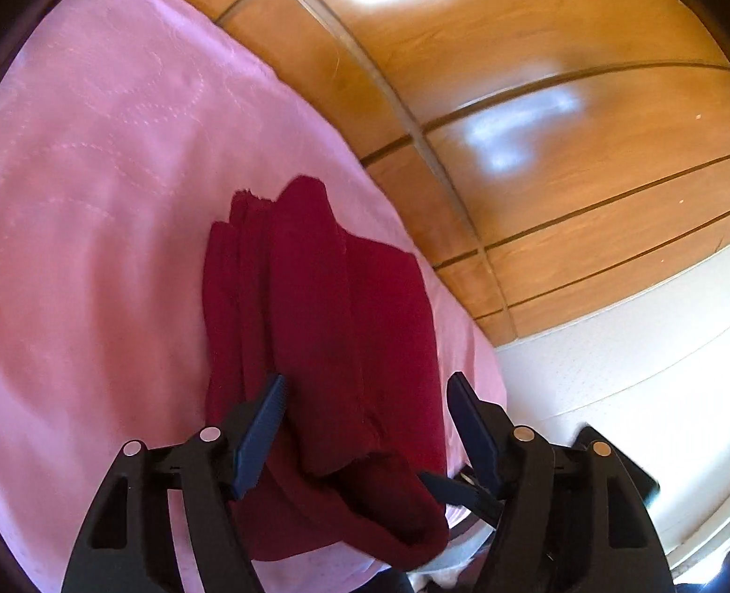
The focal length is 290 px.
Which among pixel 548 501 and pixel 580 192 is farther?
pixel 580 192

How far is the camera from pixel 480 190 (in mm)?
568

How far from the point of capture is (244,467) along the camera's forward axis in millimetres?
64

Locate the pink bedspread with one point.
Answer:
(97, 226)

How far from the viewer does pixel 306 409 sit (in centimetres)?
12.2

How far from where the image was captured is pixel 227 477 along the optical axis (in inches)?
2.25

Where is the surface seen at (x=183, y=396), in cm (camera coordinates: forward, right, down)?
(12.4, -9.7, 5.3)

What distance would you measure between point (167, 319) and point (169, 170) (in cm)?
10.8

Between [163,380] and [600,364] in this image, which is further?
[600,364]

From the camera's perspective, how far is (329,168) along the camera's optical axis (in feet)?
1.248

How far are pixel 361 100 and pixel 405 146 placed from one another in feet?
0.420

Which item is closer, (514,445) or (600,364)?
(514,445)

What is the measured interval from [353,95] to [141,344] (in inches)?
18.28

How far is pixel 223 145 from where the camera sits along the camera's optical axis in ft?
0.681

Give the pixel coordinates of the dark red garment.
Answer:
[322,320]

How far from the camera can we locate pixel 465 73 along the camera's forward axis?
13.86 inches

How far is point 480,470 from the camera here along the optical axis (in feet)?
0.230

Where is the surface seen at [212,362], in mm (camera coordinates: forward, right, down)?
(142, -86, 37)
